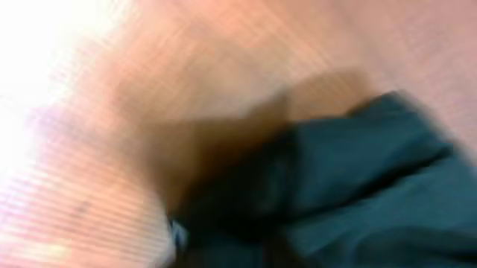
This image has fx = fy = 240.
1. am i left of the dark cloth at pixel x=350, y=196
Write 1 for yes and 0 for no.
1
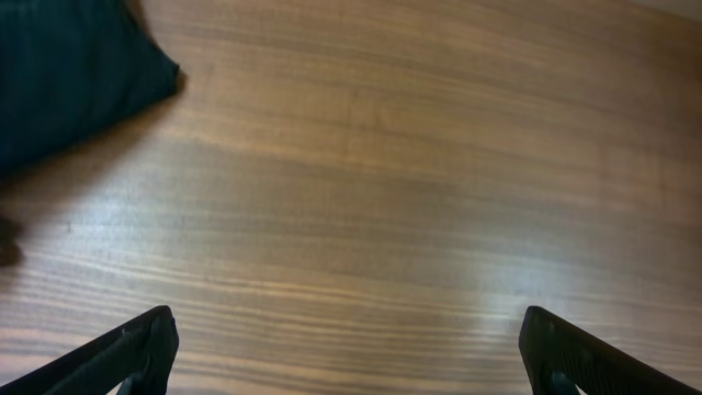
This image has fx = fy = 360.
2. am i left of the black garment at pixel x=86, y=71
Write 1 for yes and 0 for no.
0
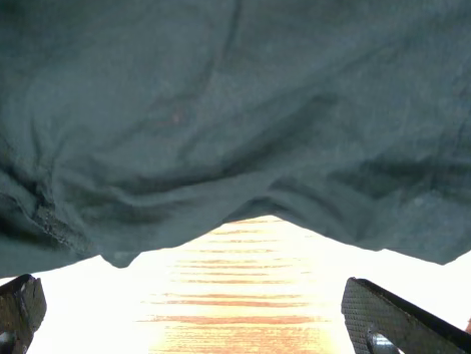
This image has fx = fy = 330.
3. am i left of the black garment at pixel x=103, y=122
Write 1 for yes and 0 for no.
0
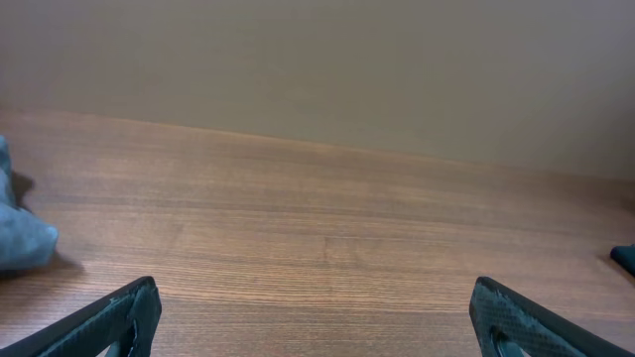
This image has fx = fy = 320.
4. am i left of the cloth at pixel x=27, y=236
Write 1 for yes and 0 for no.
0
